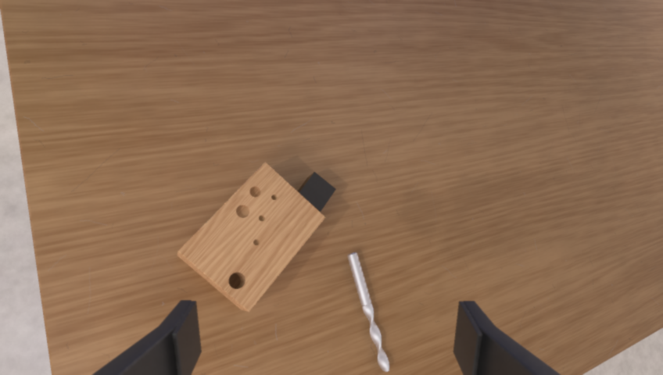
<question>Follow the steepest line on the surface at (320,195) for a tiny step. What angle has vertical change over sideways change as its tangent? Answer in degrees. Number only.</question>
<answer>0</answer>
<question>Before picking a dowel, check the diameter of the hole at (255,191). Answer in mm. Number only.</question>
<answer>10</answer>
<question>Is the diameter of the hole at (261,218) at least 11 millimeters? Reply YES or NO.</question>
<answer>NO</answer>
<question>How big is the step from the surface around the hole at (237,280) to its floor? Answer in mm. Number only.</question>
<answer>24</answer>
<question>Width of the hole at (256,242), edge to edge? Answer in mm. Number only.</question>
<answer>5</answer>
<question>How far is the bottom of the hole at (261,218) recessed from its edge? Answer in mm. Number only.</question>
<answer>3</answer>
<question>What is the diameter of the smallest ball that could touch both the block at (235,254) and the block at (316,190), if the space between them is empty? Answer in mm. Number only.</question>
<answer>6</answer>
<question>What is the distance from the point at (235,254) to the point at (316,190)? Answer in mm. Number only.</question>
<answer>103</answer>
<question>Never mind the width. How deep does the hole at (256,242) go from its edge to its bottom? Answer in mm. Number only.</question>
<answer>3</answer>
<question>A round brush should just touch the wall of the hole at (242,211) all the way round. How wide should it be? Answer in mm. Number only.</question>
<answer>11</answer>
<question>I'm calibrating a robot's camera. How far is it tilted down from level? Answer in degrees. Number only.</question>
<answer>64</answer>
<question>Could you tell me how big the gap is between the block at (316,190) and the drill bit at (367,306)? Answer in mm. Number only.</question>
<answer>53</answer>
